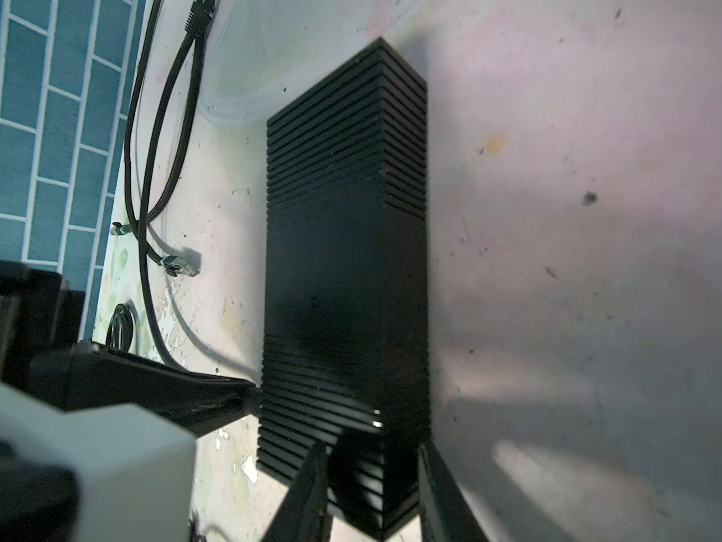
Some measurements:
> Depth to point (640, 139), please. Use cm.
That's 7.4 centimetres.
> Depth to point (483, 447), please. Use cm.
That's 9.0 centimetres.
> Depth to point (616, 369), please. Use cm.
That's 7.2 centimetres.
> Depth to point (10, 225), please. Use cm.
That's 47.7 centimetres.
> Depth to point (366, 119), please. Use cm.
That's 10.6 centimetres.
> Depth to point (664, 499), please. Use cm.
That's 6.4 centimetres.
